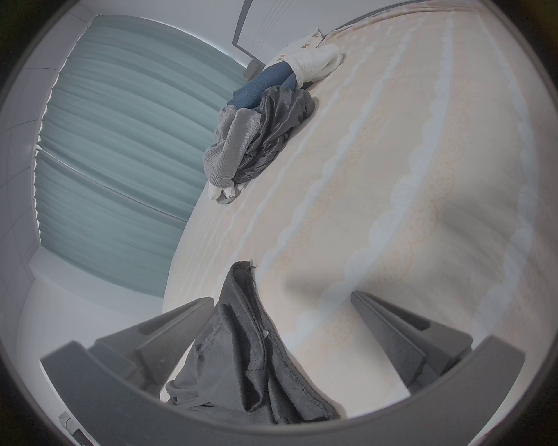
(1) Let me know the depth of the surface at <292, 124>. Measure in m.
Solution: Around 0.204 metres.
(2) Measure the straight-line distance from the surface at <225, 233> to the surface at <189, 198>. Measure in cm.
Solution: Around 150.7 centimetres.
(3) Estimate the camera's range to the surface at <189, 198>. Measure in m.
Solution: Around 1.491 metres.
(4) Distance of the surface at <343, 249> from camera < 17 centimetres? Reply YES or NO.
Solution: YES.
